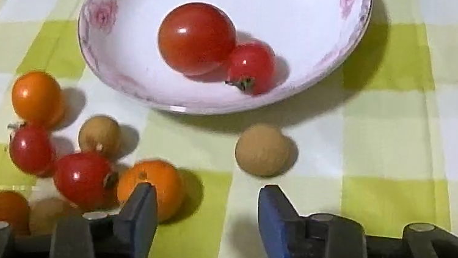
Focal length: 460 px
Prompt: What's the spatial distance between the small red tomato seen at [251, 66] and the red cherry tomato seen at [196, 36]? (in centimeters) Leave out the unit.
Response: 3.3

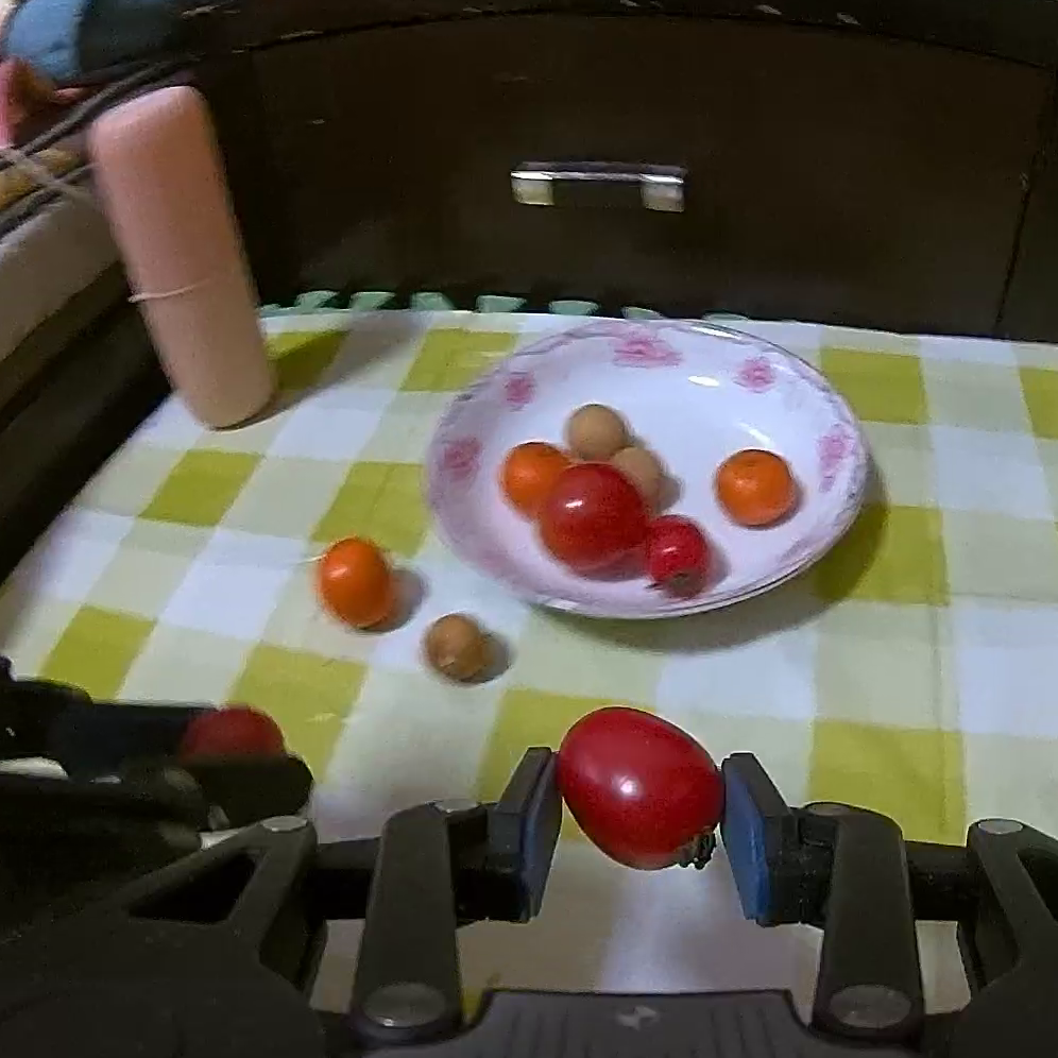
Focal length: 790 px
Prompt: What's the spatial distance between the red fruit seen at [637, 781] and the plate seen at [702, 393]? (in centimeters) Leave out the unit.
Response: 27.3

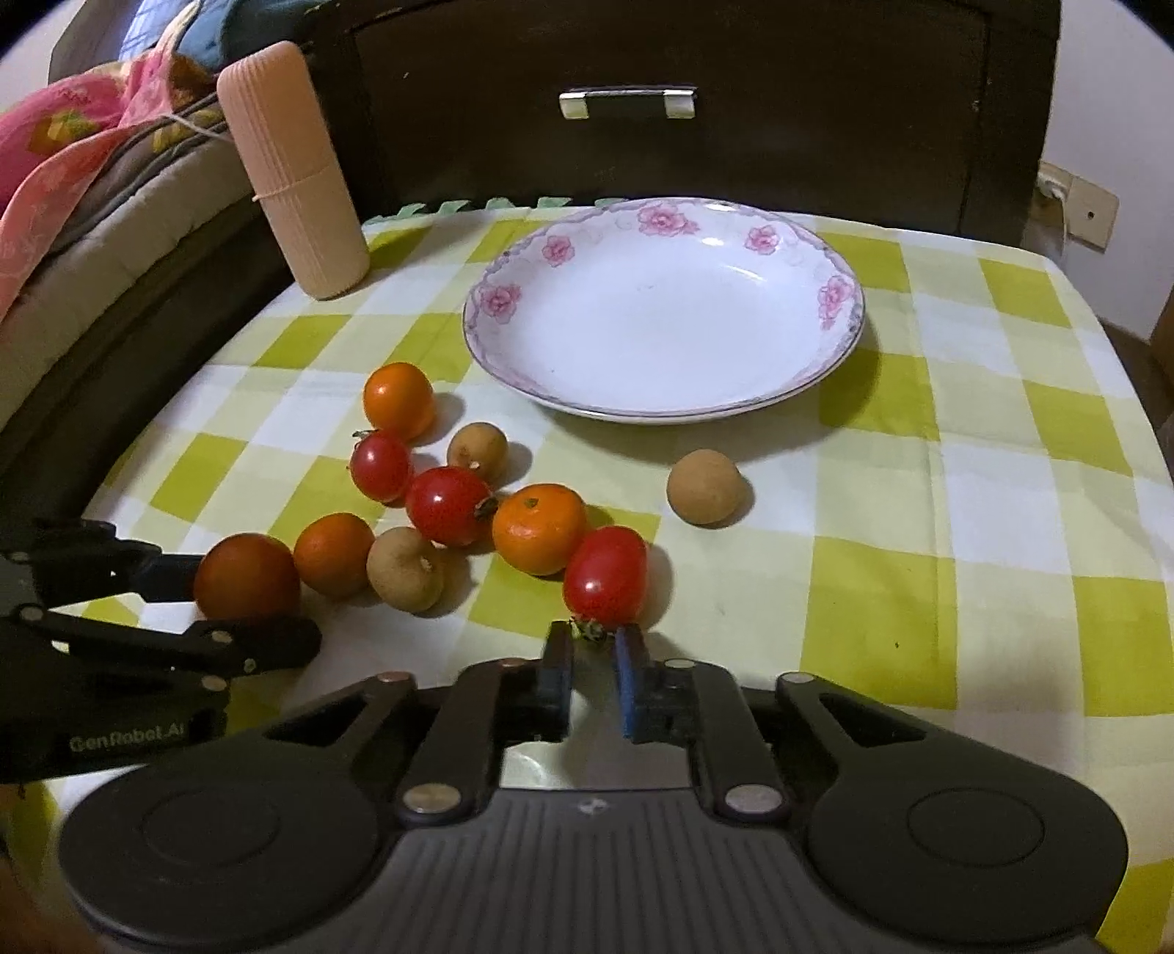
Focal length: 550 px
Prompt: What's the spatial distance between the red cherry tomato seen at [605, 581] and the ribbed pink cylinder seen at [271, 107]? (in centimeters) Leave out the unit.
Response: 31.9

